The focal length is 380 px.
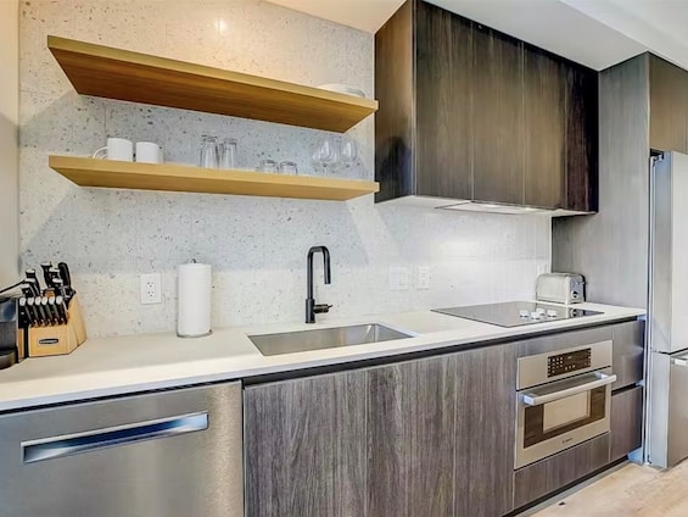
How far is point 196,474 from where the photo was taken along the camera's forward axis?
42.4 inches

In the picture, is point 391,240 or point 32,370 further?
point 391,240

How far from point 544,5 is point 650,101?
996 mm

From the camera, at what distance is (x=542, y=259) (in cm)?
264

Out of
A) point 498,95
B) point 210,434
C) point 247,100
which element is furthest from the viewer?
point 498,95

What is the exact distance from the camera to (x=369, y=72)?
2017mm

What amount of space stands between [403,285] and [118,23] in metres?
1.73

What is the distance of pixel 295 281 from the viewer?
1826 mm

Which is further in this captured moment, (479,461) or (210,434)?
(479,461)

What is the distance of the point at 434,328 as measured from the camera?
5.45 ft

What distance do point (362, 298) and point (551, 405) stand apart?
101cm

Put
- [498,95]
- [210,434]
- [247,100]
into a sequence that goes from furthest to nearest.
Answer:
[498,95]
[247,100]
[210,434]

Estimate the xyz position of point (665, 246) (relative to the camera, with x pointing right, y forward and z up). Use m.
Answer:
(1.80, 2.10, 0.06)

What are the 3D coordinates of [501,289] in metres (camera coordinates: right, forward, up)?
(1.02, 2.44, -0.20)

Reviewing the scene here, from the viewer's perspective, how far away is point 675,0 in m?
1.95

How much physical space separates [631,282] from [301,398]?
2.14 meters

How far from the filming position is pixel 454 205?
207cm

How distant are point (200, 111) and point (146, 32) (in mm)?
354

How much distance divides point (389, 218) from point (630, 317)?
147cm

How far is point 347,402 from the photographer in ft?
4.18

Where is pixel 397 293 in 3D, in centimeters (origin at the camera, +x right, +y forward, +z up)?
(29, 208, -19)

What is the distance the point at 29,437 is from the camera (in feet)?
2.99

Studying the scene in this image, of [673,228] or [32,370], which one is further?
[673,228]
